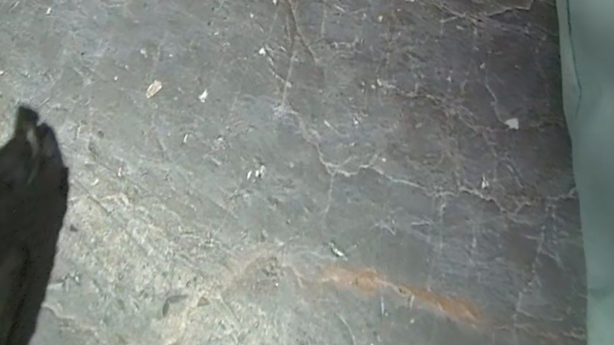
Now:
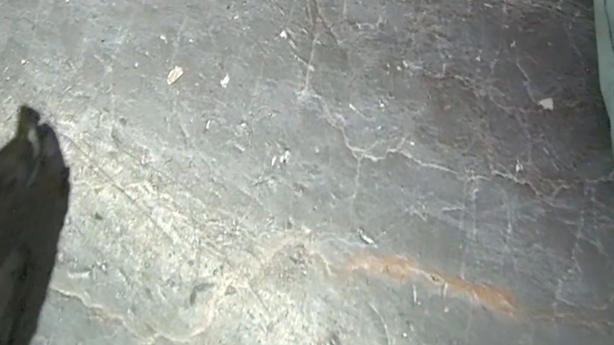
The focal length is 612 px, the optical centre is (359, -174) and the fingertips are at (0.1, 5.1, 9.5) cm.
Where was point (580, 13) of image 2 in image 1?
[546, 37]
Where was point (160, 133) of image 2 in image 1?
[138, 146]
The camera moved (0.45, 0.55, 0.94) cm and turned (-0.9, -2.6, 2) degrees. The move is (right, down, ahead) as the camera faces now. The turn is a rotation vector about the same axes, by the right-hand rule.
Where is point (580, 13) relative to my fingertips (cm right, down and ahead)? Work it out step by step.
Match in image 1: (546, 37)
Lens distortion: small
Without the rotation = (546, 37) rotated by (0.9, 2.6, -2) degrees = (583, 22)
Parallax in y = 22 - 13 = 9 px, too small to triangulate
Depth ≈ 21.3 cm
Right of the camera ≈ 7.7 cm
Down from the camera ≈ 6.1 cm
From the fingertips = (right, down, depth) - fingertips = (7.7, 6.1, 21.3) - (0.1, 5.1, 9.5) = (7.6, 1.0, 11.8) cm
Would the fingertips close on that exact spot? no
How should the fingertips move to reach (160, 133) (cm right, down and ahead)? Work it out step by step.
Match in image 1: (138, 146)
Lens distortion: small
Without the rotation = (138, 146) rotated by (0.9, 2.6, -2) degrees = (181, 136)
Parallax in x = 181 - 160 = 21 px
Pixels from centre = 181 - 359 = -178 px
Depth = (focal length · move right - pixels from centre · move ahead) / parallax = (612 · 0.45 - (-178) · 0.94) / 21 = (275.4 - (-167.32)) / 21 = 442.72 / 21 = 21.1 cm
Right of the camera ≈ -6.8 cm
Down from the camera ≈ 9.8 cm
From the fingertips = (right, down, depth) - fingertips = (-6.8, 9.8, 21.1) - (0.1, 5.1, 9.5) = (-6.9, 4.7, 11.6) cm
Would the fingertips close on that exact spot? no
